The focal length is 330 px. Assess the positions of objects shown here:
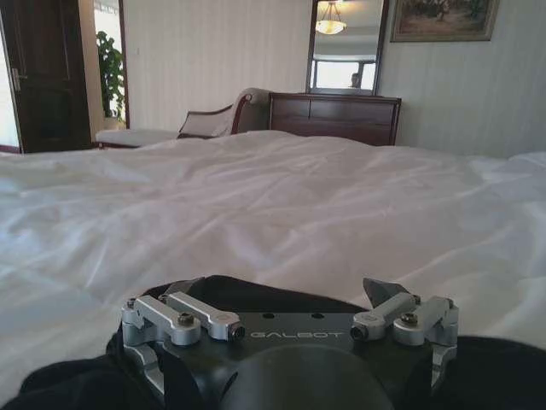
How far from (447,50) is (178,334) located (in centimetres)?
354.5

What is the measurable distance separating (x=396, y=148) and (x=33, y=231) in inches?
49.66

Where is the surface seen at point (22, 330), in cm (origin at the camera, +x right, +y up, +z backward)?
(-15.4, -7.7, -20.7)

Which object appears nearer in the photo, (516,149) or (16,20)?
(516,149)

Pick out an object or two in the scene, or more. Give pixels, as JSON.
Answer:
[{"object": "dark cloth", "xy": [60, 385]}]

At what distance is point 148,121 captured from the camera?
4.237m

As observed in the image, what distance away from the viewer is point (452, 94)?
118.18 inches

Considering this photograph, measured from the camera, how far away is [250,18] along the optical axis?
11.381ft

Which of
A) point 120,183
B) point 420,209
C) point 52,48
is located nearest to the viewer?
point 420,209

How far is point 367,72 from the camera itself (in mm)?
3182

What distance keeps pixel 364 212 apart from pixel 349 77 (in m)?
3.142

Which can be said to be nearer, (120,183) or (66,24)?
(120,183)

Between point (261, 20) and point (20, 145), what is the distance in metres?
3.191

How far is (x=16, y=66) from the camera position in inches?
148.68

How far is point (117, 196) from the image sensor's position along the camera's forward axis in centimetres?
46.8

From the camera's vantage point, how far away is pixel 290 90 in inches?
137.75

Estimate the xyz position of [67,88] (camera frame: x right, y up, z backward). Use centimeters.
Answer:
(-266.1, 158.0, -436.7)

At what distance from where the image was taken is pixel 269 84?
3573 millimetres
